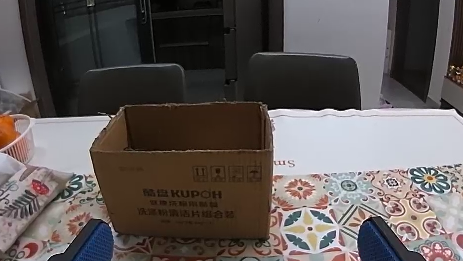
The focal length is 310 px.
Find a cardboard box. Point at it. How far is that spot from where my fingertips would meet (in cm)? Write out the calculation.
Where the fingertips would meet: at (236, 217), depth ≈ 12.9 cm
Cardboard box: at (175, 169), depth ≈ 36.0 cm
Forward = object depth - fingertip depth = 36.0 - 12.9 = 23.1 cm
Right of the fingertips ≈ -7.1 cm
Down from the fingertips ≈ 0.6 cm
Distance = sqrt(forward^2 + right^2 + down^2) = sqrt(23.1^2 + (-7.1)^2 + 0.6^2) = 24.2 cm
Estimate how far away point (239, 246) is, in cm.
40.9
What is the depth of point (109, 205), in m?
0.398
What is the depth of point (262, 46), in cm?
175.6
